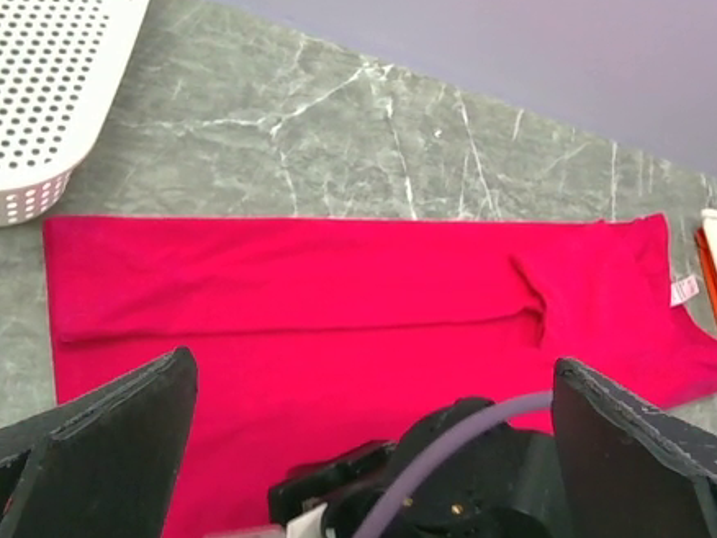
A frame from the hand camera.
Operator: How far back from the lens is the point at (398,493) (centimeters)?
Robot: Around 24.7 centimetres.
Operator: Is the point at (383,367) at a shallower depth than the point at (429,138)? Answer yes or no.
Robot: Yes.
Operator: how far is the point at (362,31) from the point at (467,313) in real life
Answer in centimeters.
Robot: Around 34.6 centimetres.
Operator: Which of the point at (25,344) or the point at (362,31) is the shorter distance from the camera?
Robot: The point at (25,344).
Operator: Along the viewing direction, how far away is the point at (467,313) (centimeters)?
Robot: Around 59.0 centimetres.
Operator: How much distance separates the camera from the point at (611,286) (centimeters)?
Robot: Around 67.8 centimetres.
